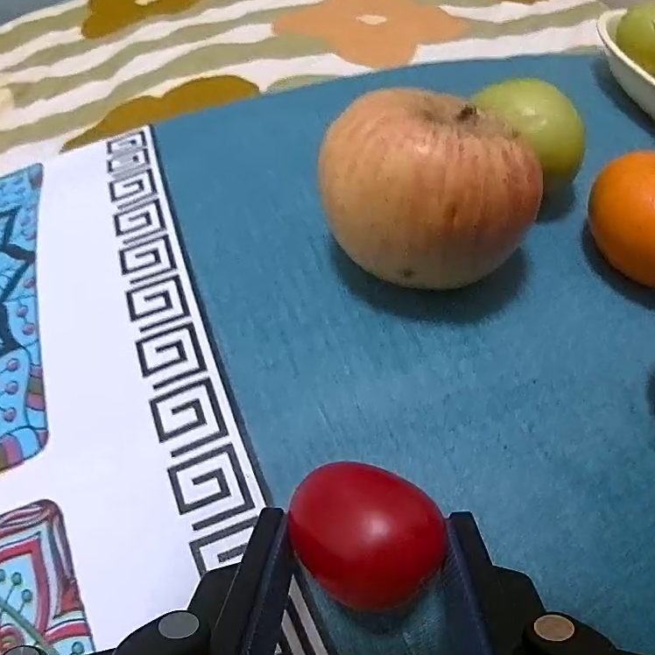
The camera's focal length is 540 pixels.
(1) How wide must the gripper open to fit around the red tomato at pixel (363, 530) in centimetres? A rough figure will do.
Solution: roughly 4 cm
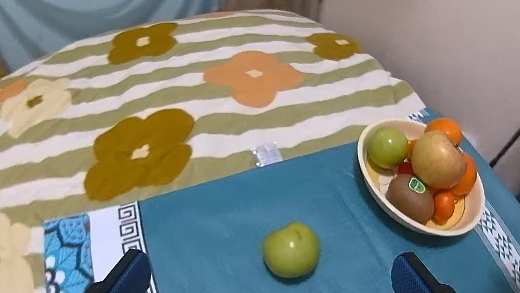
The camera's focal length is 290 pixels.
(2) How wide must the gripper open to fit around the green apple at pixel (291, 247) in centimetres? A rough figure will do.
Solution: roughly 5 cm
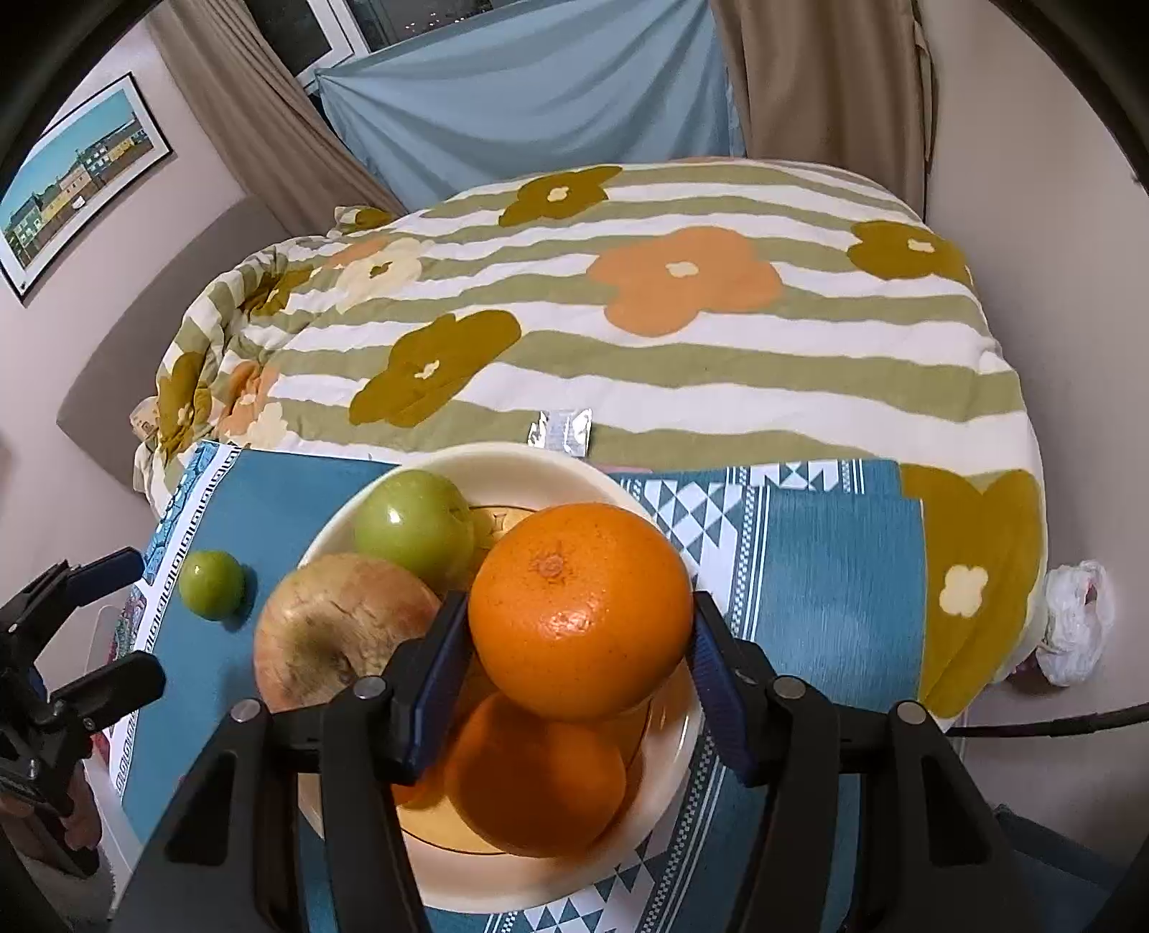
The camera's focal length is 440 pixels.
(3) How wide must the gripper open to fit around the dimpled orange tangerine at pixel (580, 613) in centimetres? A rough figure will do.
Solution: roughly 5 cm
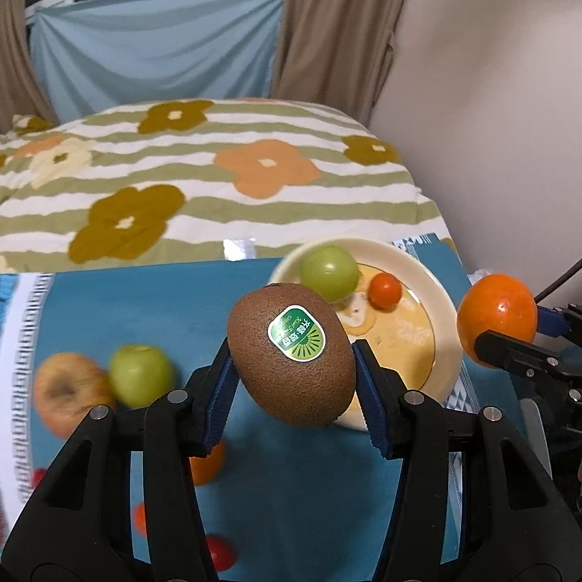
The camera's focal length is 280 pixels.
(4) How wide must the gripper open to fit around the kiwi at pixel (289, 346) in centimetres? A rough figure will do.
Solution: roughly 4 cm
